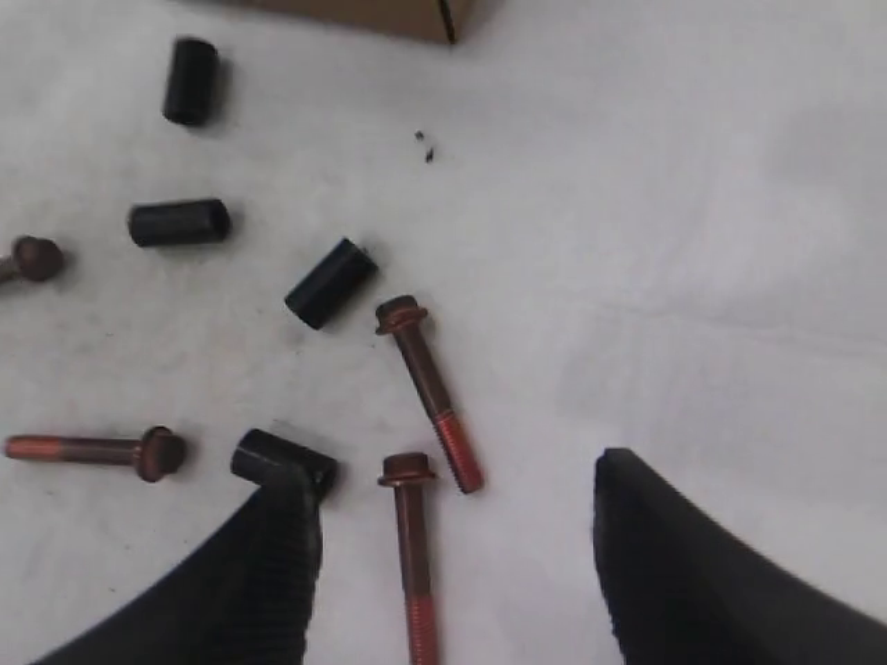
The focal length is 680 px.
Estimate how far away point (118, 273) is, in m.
0.274
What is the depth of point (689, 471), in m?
0.230
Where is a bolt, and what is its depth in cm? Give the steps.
Position in the image: (427, 392)
Edges: (390, 301), (483, 475)
Size in pixels = sqrt((483 - 390)^2 + (475 - 301)^2) = 197 px
Real size: about 7.0 cm
Depth = focal length * real size / size in pixels = 680 * 7.0 / 197 = 24.2 cm
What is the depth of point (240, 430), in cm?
25.5
